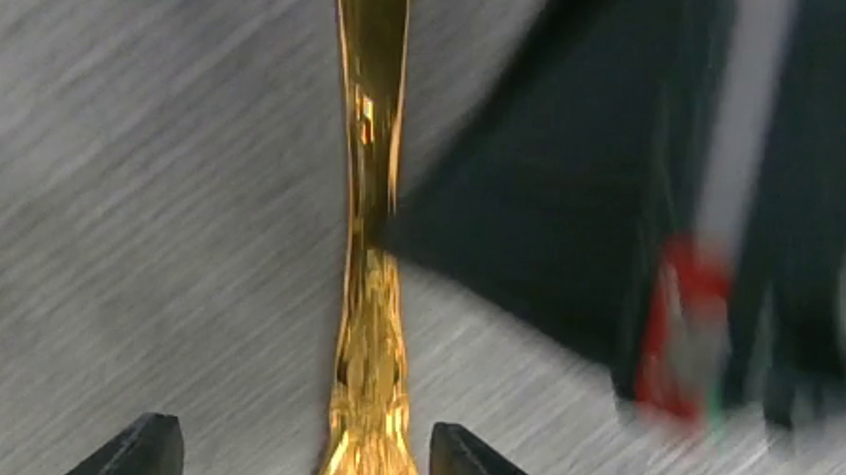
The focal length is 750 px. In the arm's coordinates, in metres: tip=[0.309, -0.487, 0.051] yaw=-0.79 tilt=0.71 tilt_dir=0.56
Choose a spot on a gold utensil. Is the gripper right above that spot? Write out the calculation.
Gold utensil: pixel (370, 474)
Spot straight below the gripper: (280, 397)
Offset right in the image: about 0.022 m
Offset up in the image: about -0.020 m
Image right, in the arm's axes = (cos(yaw), sin(yaw)) = (cos(-0.79), sin(-0.79)) = (0.704, -0.710)
Image up, in the arm's axes = (-sin(yaw), cos(yaw)) = (0.710, 0.704)
Move = offset right * image right + offset up * image up = 0.022 * (0.704, -0.710) + (-0.020) * (0.710, 0.704) = (0.001, -0.030) m
Goal = tip + move = (0.309, -0.487) + (0.001, -0.030) = (0.310, -0.517) m
Distance to move = sqrt(0.001^2 + (-0.030)^2) = 0.030 m
Lined up (within 0.02 m)? 0.030 >= 0.02, so no
